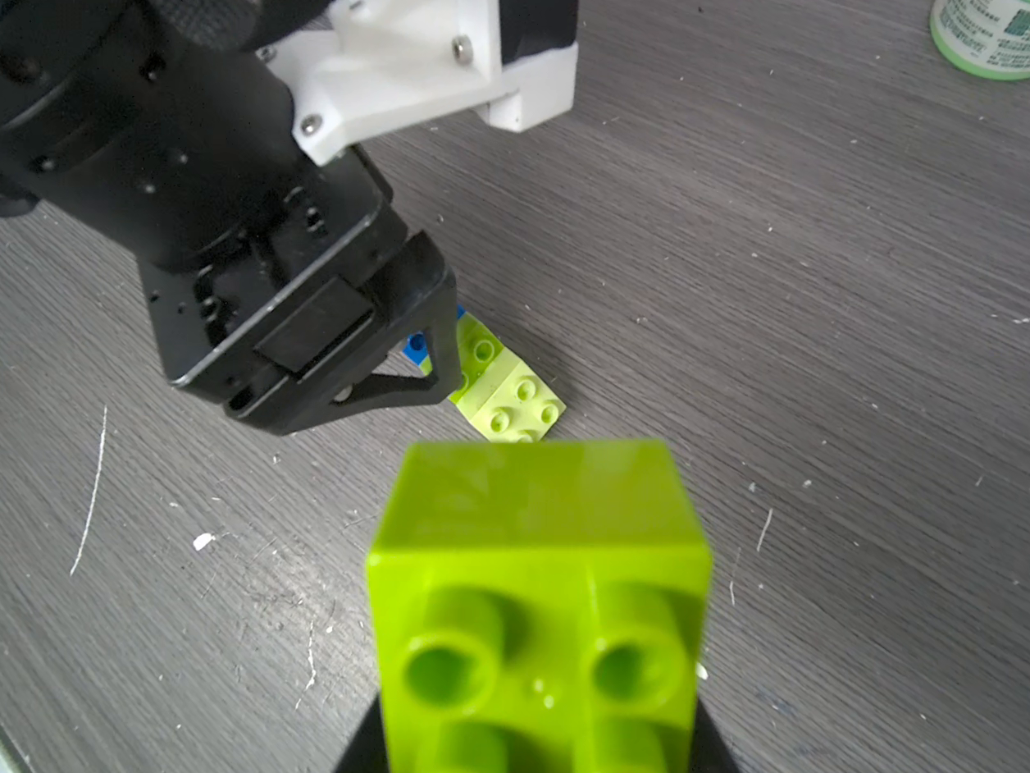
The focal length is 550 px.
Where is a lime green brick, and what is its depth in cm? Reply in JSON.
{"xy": [535, 613], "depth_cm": 5.8}
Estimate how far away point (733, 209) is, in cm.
26.3
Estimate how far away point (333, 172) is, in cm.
13.5
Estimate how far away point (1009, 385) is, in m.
0.218
